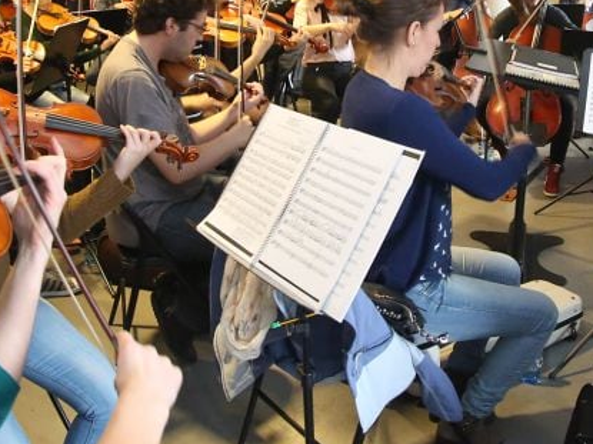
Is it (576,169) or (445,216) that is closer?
(445,216)

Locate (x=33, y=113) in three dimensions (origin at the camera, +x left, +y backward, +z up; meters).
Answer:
(0.73, -2.80, 0.30)

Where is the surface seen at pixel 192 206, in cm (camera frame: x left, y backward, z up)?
(33, -321, 5)

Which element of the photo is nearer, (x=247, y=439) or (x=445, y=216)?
(x=445, y=216)

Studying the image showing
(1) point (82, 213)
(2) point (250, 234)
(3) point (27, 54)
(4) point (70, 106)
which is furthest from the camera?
(3) point (27, 54)

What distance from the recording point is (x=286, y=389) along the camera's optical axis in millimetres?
3245

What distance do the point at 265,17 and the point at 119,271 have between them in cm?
282

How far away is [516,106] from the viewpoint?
4.72 meters

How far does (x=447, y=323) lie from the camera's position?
2493 mm

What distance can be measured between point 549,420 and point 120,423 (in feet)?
7.36

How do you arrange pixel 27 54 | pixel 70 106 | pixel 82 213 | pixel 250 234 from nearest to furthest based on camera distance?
pixel 250 234 → pixel 82 213 → pixel 70 106 → pixel 27 54

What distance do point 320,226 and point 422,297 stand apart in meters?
0.61

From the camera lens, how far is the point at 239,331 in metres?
2.23

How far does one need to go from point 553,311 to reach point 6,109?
1531 millimetres

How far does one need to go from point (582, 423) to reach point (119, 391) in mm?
1761

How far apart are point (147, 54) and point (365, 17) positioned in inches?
35.1

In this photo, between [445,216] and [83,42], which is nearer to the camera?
[445,216]

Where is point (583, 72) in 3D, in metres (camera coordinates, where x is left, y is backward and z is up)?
(-0.92, -3.18, 0.48)

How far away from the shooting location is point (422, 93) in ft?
10.9

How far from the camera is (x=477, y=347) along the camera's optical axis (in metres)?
2.86

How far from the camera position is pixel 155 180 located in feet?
10.5

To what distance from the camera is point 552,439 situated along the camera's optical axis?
2.94 meters

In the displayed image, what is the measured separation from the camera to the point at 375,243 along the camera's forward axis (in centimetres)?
185
